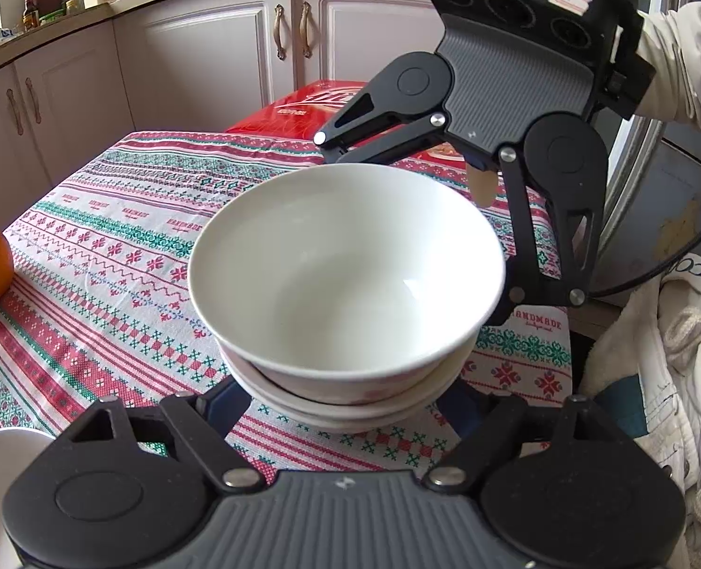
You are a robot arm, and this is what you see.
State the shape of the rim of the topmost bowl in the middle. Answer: Round
From the camera, how far is the patterned tablecloth @ <114, 268> in millimeters? Answer: 240
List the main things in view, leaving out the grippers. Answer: Stacked white bowls, patterned tablecloth, red package, cabinets, part of an orange object
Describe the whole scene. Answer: A stack of white bowls sits on a table covered with a red, green and white patterned cloth, in what looks like a kitchen. One black gripper is at the bottom of the view, and another reaches in from the upper right. Pale cabinets and a red package are in the background.
